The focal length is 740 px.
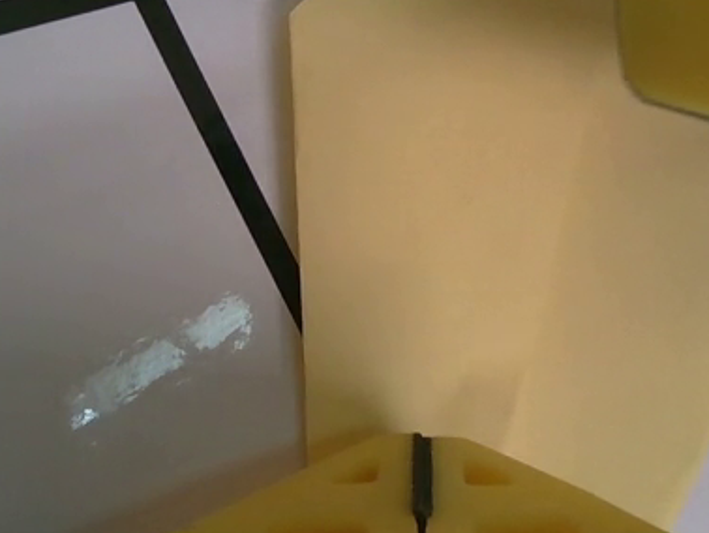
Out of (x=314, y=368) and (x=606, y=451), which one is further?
(x=606, y=451)

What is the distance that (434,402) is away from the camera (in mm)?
105

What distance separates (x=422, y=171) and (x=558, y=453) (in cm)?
4.8

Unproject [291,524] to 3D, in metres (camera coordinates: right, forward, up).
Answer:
(-0.006, 0.073, -0.024)

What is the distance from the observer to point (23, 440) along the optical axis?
8.1cm

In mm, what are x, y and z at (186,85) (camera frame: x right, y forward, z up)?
(-21, 94, 23)

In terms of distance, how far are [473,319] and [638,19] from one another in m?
0.051

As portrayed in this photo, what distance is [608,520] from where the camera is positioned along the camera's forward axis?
0.231ft

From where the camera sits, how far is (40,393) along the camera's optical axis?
0.083 m

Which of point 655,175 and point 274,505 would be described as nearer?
point 274,505

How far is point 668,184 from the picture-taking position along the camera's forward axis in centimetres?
13.6

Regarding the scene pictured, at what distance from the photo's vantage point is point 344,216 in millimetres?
102

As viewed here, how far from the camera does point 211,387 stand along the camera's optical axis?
91mm

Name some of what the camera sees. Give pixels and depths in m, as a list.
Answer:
- paper (509, 220): 0.116 m

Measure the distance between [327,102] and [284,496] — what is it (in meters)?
0.053

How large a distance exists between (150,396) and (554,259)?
0.066 meters

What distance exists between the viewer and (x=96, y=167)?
0.288 feet

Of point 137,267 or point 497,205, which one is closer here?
point 137,267
